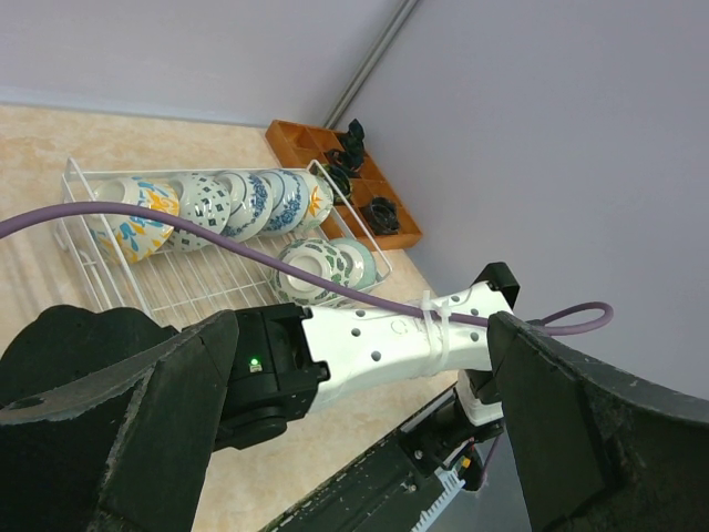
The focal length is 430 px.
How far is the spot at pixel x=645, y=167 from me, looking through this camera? 748 millimeters
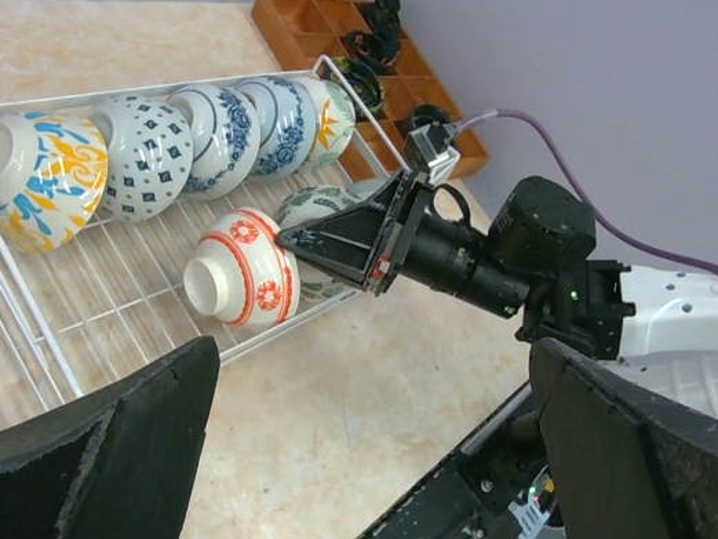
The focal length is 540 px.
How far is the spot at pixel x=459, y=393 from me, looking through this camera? 660 millimeters
